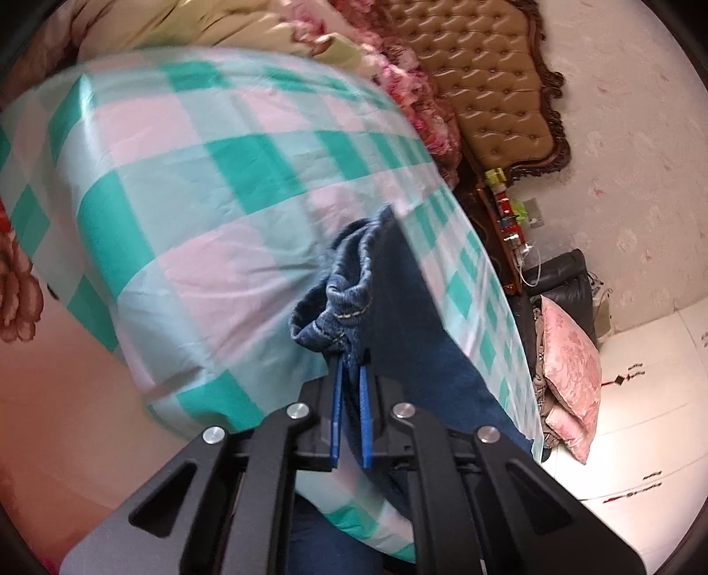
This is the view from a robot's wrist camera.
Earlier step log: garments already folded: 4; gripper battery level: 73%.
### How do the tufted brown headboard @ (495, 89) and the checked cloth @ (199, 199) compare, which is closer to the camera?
checked cloth

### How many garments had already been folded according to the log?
The log says 4 garments had already been folded.

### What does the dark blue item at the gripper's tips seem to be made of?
It seems to be made of denim fabric.

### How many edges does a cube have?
Twelve edges

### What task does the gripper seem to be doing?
It seems to be handling or folding a dark blue garment on a bed.

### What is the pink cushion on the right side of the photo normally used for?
Resting or leaning on

